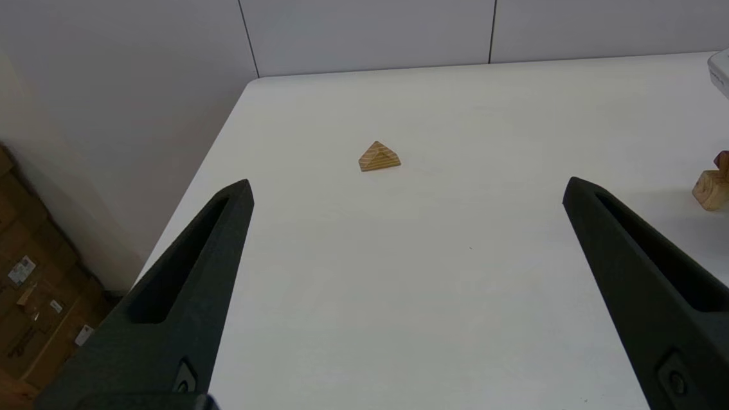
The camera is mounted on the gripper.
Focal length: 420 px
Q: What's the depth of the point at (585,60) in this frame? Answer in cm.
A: 68.7 centimeters, roughly.
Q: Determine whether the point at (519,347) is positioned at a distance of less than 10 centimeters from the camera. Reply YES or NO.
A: NO.
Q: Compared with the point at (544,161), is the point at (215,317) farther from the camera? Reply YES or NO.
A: NO.
